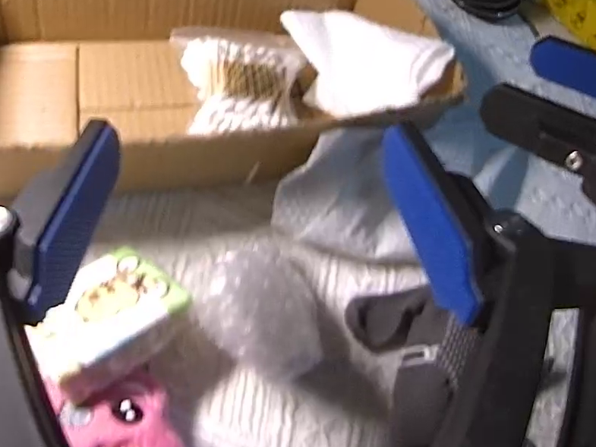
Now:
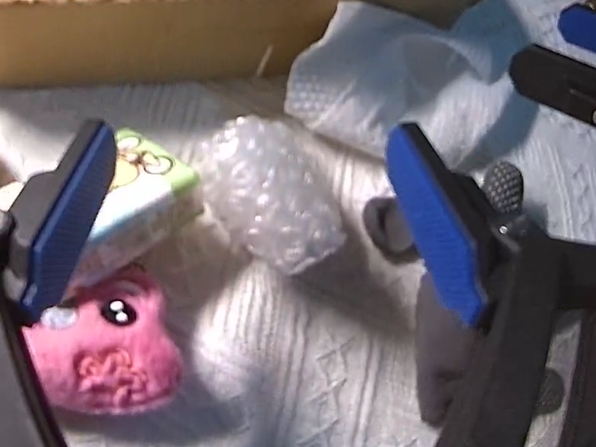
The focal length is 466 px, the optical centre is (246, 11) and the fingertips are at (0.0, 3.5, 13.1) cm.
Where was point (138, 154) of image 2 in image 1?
[138, 276]
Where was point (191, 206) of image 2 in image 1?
[187, 321]
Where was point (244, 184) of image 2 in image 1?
[235, 293]
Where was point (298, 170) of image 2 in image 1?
[285, 274]
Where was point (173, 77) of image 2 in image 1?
[168, 187]
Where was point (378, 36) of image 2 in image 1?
[359, 151]
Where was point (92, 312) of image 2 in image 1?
[104, 412]
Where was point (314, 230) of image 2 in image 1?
[300, 327]
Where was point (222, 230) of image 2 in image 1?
[216, 334]
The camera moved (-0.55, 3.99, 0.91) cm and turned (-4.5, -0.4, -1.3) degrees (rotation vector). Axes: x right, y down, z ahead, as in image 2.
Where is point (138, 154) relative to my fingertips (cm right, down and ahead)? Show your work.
Match in image 1: (138, 276)
Lens distortion: too large to triangulate
Depth ≈ 15.7 cm
Right of the camera ≈ -3.8 cm
Down from the camera ≈ 5.1 cm
From the fingertips = (right, down, depth) - fingertips = (-3.8, 5.1, 15.7) - (0.0, 3.5, 13.1) = (-3.8, 1.6, 2.6) cm
Would closing now pinch that exact spot? no
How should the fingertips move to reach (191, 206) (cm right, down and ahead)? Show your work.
Match in image 1: (187, 321)
Lens distortion: too large to triangulate
Depth ≈ 15.1 cm
Right of the camera ≈ -1.9 cm
Down from the camera ≈ 6.8 cm
From the fingertips = (right, down, depth) - fingertips = (-1.9, 6.8, 15.1) - (0.0, 3.5, 13.1) = (-1.9, 3.3, 2.0) cm
Would closing now pinch that exact spot? no
